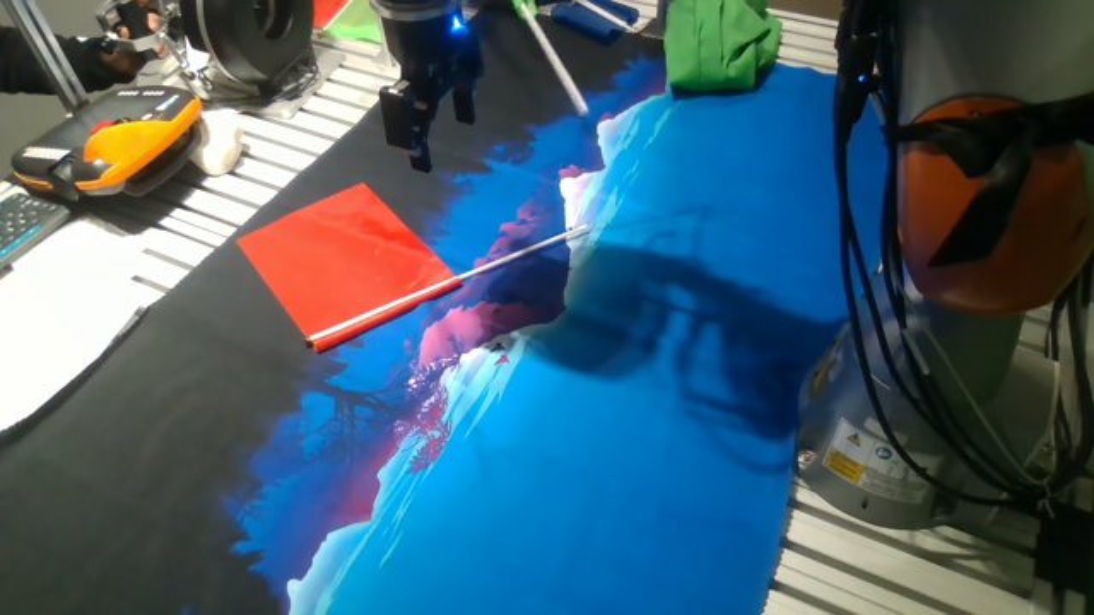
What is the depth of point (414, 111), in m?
0.755
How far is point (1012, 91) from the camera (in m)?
0.447
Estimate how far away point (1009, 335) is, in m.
0.504
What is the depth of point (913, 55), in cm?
48.5
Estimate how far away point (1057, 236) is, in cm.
46.2
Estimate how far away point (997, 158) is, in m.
0.460
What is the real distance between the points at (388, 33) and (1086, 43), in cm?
52.8
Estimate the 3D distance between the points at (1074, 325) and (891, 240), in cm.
12.1
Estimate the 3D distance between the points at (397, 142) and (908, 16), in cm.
45.0
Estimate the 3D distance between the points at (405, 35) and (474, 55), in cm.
11.9
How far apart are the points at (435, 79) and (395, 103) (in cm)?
5.1
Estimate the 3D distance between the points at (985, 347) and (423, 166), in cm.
52.1
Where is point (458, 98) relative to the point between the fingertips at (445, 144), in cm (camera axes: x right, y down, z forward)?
1.4, -5.0, 0.5
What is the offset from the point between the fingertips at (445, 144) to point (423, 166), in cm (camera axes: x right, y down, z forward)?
-1.7, 3.0, -3.9
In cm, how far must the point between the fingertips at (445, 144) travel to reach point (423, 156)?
5.3
